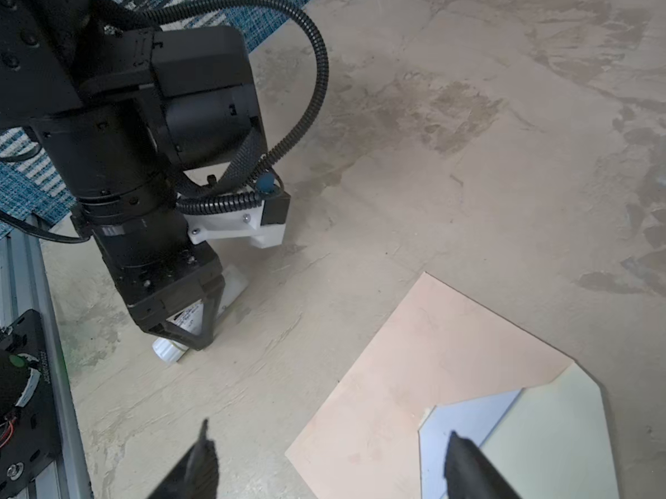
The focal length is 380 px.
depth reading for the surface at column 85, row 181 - 8.4 inches.
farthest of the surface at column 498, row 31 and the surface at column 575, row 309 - The surface at column 498, row 31.
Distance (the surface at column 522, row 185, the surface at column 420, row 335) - 5.6 inches.
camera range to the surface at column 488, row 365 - 9.6 inches.
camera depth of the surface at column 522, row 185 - 12.0 inches.
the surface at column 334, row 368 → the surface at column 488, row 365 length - 4.2 inches.
